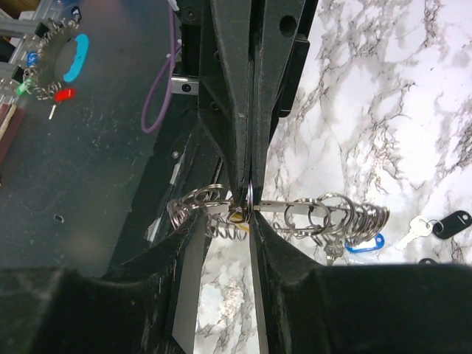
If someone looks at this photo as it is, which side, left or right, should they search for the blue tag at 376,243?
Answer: right
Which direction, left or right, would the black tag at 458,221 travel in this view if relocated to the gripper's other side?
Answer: left
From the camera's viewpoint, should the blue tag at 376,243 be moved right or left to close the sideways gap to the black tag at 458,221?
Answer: right
